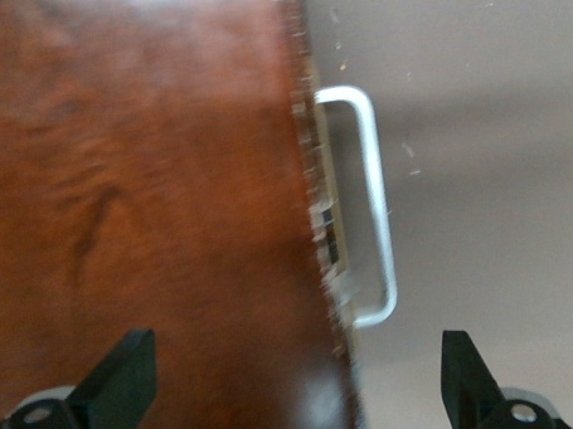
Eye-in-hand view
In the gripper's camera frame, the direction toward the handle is up.
